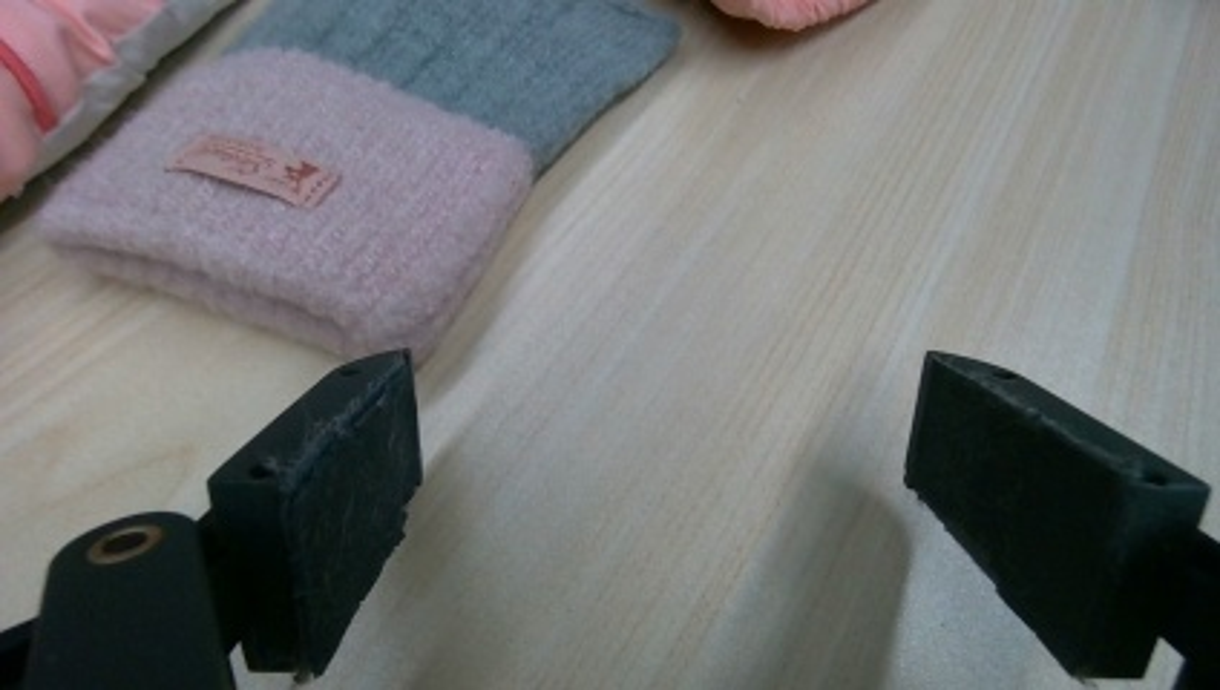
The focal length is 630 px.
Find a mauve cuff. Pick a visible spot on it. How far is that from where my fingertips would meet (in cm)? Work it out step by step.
Where the fingertips would meet: at (663, 386), depth ≈ 11.4 cm
Mauve cuff: at (289, 202), depth ≈ 11.0 cm
Forward = object depth - fingertip depth = 11.0 - 11.4 = -0.4 cm
Right of the fingertips ≈ -6.7 cm
Down from the fingertips ≈ -3.3 cm
Total distance = √(forward² + right² + down²) = √((-0.4)² + (-6.7)² + (-3.3)²) = 7.5 cm
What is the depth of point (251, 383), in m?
0.113
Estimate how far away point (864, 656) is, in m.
0.093
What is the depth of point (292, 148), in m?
0.117
